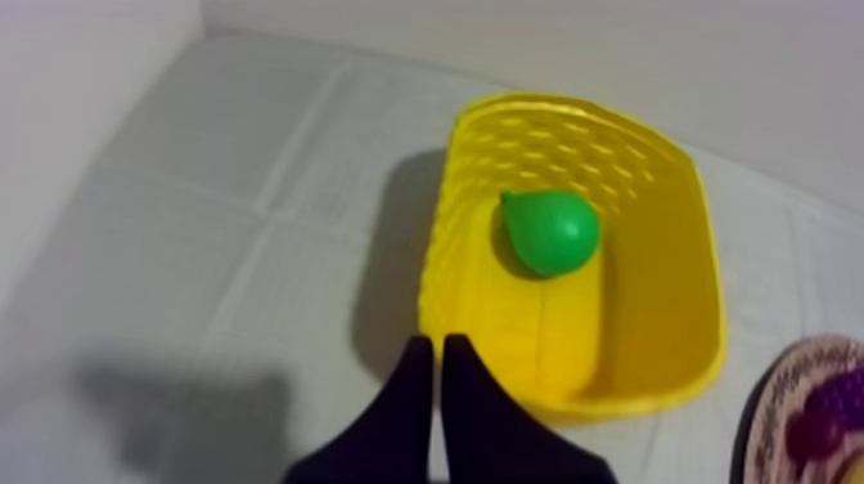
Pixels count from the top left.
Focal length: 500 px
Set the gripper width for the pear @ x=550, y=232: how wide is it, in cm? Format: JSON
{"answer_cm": 7.4}
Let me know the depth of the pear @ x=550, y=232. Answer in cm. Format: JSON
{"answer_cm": 36.3}
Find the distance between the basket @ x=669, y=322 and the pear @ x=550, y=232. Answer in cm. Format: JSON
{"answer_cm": 11.0}
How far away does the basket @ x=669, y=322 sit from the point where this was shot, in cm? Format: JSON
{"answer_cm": 31.2}
